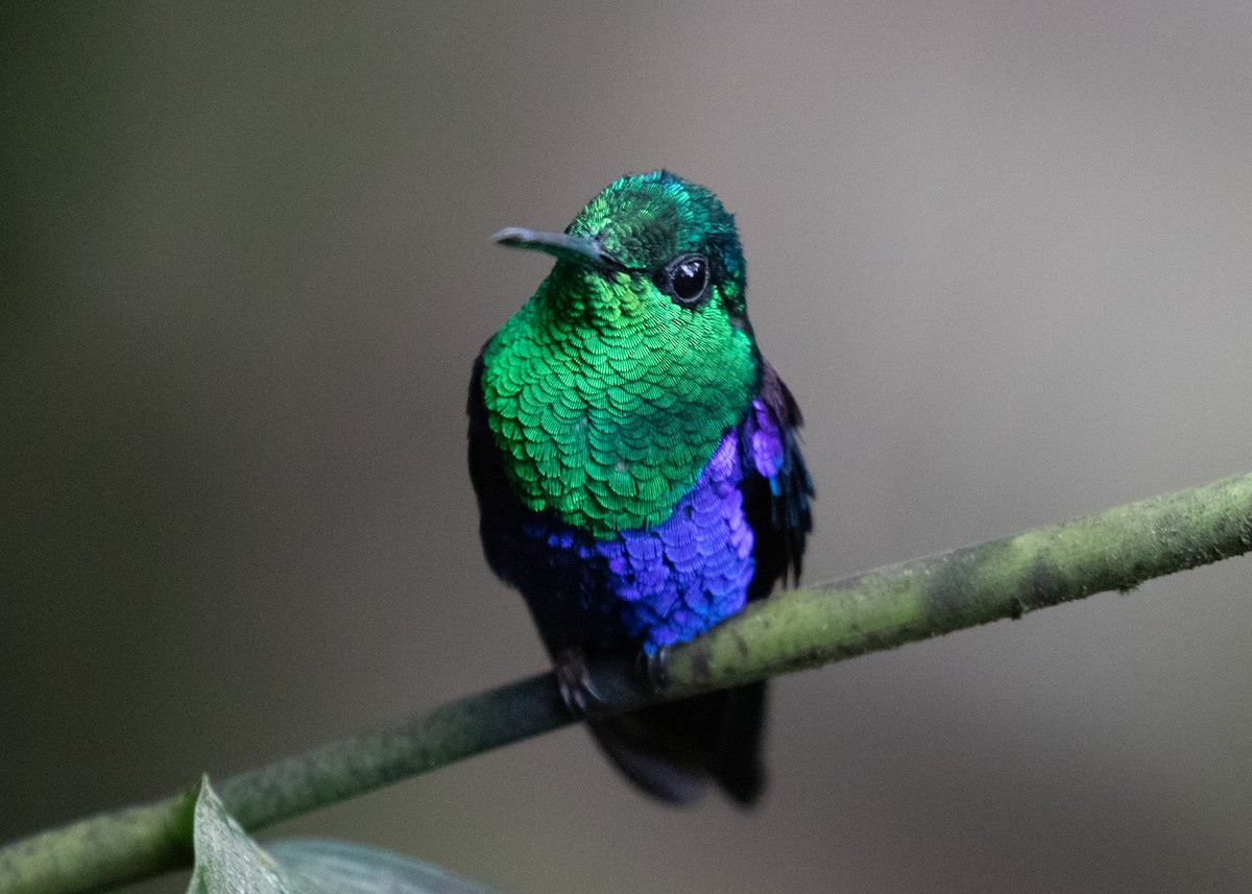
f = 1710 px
Prompt: open gripper how much for the hummingbird seen at <644, 466>?
Response: Approx. 1.6 inches

Prompt: How much distance separates the camera from the hummingbird seen at <644, 466>?
Response: Approx. 8.3 inches

